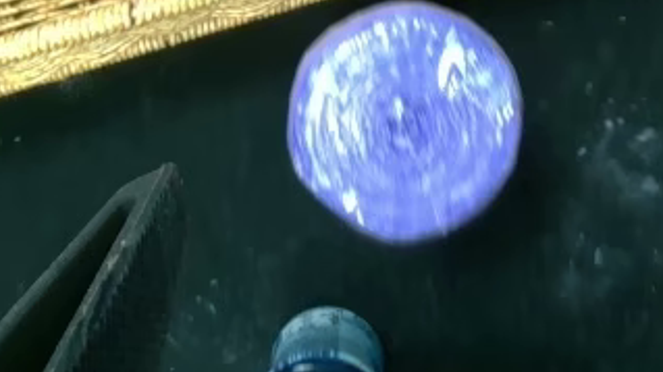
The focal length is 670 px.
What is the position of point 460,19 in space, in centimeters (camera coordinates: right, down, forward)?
(3.4, -4.4, 17.6)

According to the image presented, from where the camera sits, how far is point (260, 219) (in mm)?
296

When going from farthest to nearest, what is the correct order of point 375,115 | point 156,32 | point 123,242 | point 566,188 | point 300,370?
point 566,188 → point 156,32 → point 300,370 → point 375,115 → point 123,242

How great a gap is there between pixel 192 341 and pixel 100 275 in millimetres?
219

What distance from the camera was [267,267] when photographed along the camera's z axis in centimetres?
29.8

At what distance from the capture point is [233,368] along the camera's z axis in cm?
30.4

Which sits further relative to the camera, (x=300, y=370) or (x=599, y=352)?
(x=599, y=352)

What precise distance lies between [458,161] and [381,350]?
136 mm

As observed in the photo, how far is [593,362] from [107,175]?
0.232 metres

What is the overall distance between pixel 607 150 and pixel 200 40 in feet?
0.599

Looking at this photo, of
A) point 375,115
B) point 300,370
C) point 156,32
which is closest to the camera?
point 375,115

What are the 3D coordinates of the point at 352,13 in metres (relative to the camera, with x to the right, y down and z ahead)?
(0.009, -0.073, 0.286)

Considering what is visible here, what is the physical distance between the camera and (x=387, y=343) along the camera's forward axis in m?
0.300

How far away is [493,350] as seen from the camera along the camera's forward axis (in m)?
0.299

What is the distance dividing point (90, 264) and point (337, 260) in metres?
0.205

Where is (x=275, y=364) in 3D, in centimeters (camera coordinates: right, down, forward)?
(-2.0, 6.6, 24.8)

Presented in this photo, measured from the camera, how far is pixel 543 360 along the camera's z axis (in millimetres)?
298

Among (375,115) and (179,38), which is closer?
(375,115)

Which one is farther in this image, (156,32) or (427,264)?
(427,264)

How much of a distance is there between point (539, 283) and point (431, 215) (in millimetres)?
137

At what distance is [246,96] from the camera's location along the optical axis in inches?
11.49

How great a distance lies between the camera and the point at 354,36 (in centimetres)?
17.9

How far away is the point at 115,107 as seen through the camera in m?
0.295
